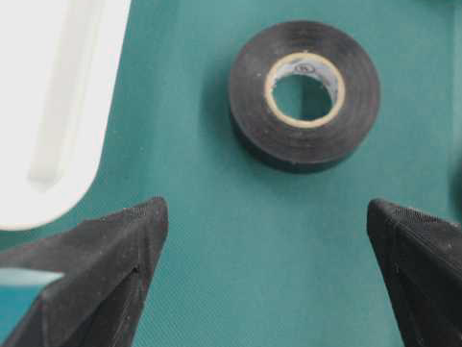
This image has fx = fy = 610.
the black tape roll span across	0.068 m
